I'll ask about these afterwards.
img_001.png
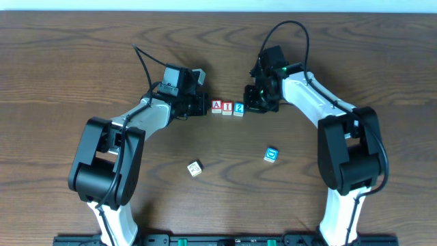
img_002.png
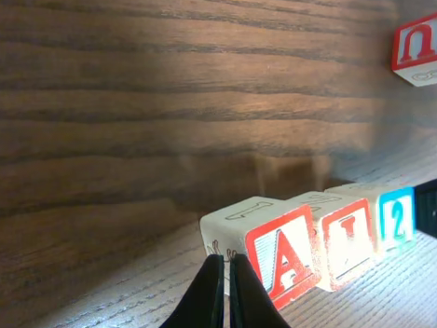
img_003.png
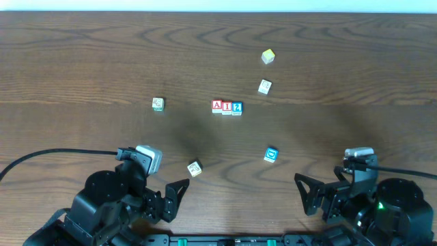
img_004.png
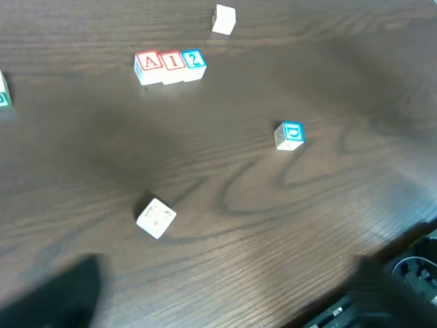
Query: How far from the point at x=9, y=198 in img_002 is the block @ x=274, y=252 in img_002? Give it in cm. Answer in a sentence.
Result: It comes to 7.9 centimeters.
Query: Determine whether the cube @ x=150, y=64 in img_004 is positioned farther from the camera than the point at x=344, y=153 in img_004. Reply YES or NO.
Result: NO
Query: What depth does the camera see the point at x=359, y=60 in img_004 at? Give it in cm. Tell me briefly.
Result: Close to 58.3 centimeters.
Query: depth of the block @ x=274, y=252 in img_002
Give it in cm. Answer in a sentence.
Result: The depth is 9.5 centimeters.
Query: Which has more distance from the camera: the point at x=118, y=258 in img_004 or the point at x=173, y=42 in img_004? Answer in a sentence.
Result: The point at x=173, y=42 in img_004 lies farther out.
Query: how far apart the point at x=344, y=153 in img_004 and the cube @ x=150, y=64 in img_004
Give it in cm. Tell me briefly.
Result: Best guess: 32.6 centimeters.
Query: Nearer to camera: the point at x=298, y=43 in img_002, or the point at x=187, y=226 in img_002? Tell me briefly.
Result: Going with the point at x=187, y=226 in img_002.
